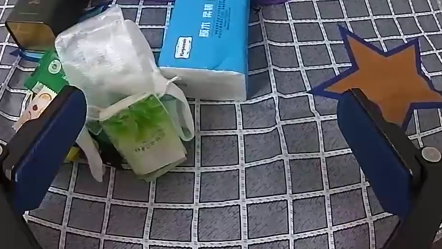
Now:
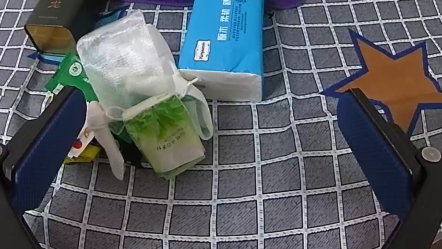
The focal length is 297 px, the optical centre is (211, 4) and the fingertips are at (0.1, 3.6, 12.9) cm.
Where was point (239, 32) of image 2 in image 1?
[222, 29]
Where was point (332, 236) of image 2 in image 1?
[320, 242]
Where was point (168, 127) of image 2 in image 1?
[147, 128]
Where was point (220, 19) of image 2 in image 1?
[203, 15]
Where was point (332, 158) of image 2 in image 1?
[319, 160]
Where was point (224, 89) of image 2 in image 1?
[207, 87]
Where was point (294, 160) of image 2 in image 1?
[279, 163]
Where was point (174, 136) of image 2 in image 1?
[154, 137]
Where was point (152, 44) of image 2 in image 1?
[130, 42]
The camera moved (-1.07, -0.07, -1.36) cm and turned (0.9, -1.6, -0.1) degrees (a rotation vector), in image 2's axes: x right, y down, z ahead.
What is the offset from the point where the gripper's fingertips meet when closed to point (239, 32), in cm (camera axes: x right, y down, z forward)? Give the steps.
Match in image 1: (222, 29)
Lens distortion: small
Corrected for the turn = (222, 29) rotated by (-0.9, 1.6, 0.1) degrees = (230, 34)
Shift in x = 230 - 239 = -9 px, too small to triangulate
Depth by eye: about 32.6 cm
Right of the camera = (x - centre x) * depth / focal length = (239 - 211) * 32.6 / 297 = 3.1 cm
Down from the camera = (y - centre y) * depth / focal length = (32 - 4) * 32.6 / 297 = 3.1 cm
From the fingertips = (right, down, depth) - fingertips = (3.1, 3.1, 32.6) - (0.1, 3.6, 12.9) = (3.0, -0.5, 19.7) cm
Would closing now pinch that exact spot? no
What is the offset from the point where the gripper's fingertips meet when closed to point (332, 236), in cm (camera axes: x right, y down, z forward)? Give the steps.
Match in image 1: (320, 242)
Lens distortion: noticeable, but triangulation still works here
Corrected for the turn = (320, 242) rotated by (-0.9, 1.6, 0.1) degrees = (331, 253)
Shift in y = 253 - 236 = 17 px
Pixels from centre = 253 - 4 = 249 px
Depth = (focal length * move down - pixels from centre * move ahead) / shift = (297 * (-0.07) - 249 * (-1.36)) / 17 = (-20.79 - (-338.64)) / 17 = 317.85 / 17 = 18.7 cm
Right of the camera: about 10.8 cm
Down from the camera: about 20.8 cm
From the fingertips = (right, down, depth) - fingertips = (10.8, 20.8, 18.7) - (0.1, 3.6, 12.9) = (10.7, 17.2, 5.8) cm
Would closing now pinch that exact spot? no
